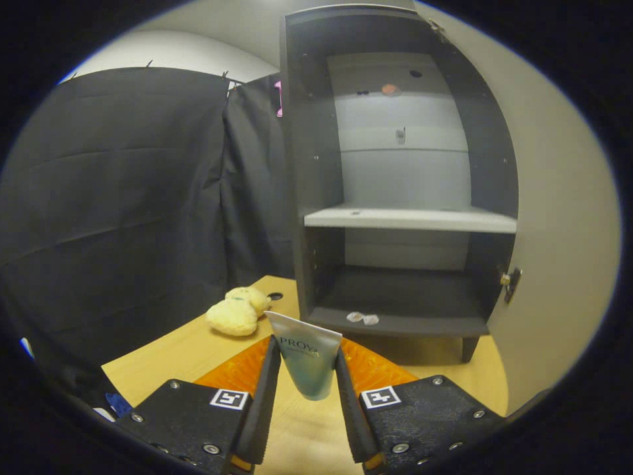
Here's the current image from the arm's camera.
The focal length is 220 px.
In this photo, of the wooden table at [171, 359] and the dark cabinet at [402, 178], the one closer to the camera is the wooden table.
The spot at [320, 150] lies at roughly 402 millimeters from the camera.
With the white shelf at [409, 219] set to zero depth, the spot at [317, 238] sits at 144 millimeters.
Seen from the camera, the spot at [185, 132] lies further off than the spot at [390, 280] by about 326 millimeters.
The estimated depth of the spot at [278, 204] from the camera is 930 millimeters.
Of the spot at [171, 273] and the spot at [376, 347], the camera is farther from the spot at [171, 273].
